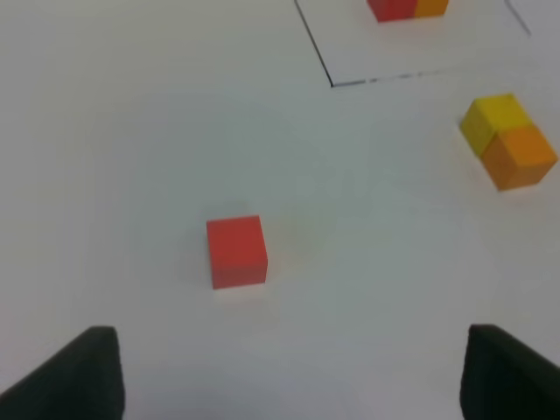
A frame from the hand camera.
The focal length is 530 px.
the point at column 350, row 37 depth: 22.4 in.
the point at column 395, row 126 distance from the point at column 43, row 52: 13.7 in.
the point at column 15, row 305 depth value: 15.2 in.
